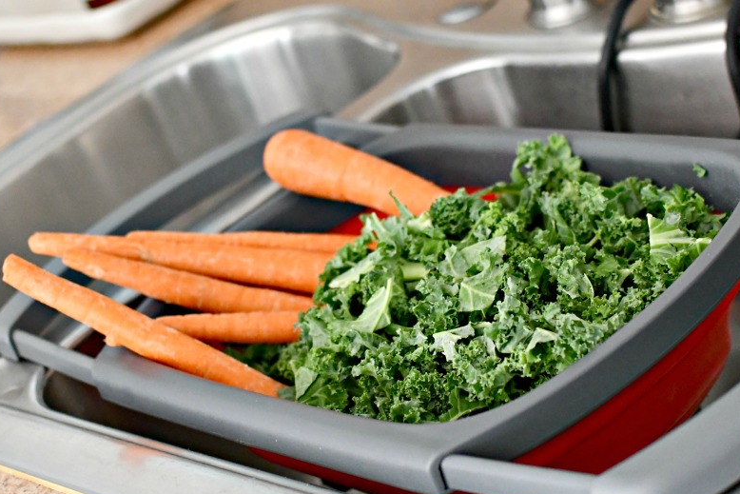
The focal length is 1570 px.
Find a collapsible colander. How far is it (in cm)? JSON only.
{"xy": [588, 396], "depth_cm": 65.6}
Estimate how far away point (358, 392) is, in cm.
74.8
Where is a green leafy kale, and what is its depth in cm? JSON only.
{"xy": [488, 289], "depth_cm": 72.6}
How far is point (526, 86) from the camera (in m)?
1.019
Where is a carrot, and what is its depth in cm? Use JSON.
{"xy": [201, 258], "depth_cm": 87.8}
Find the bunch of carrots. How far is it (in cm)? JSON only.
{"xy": [219, 266], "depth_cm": 88.1}
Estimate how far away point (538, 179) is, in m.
0.810
